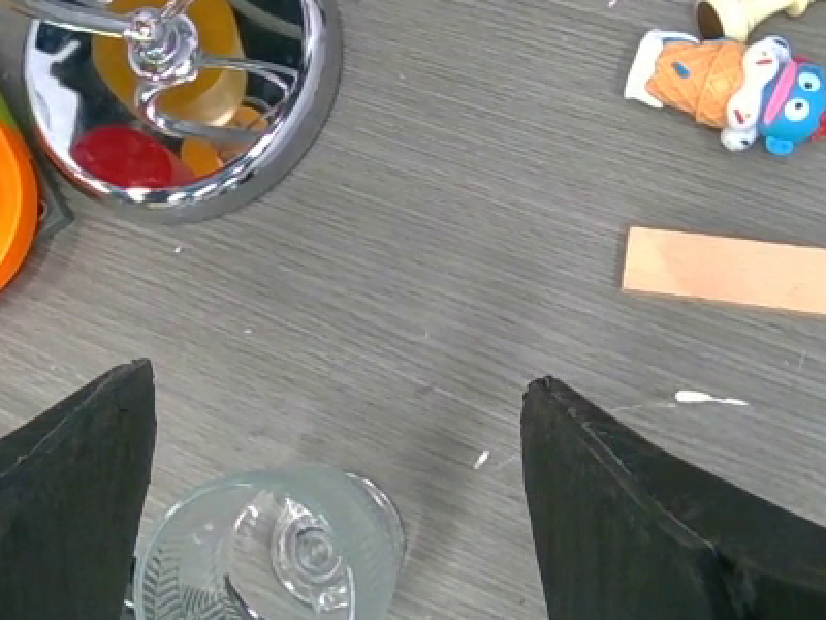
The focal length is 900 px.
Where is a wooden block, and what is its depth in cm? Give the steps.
Position in the image: (692, 265)
Endpoints: (727, 303), (735, 238)
Span in the image = √((735 − 727)² + (303 − 238)²) = 65 px
True span ≈ 2.5 cm
Depth = focal length × true span ÷ span in the image = 900 × 2.5 ÷ 65 = 34.6 cm
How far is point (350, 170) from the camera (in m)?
0.383
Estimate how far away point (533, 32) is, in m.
0.374
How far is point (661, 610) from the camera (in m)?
0.082
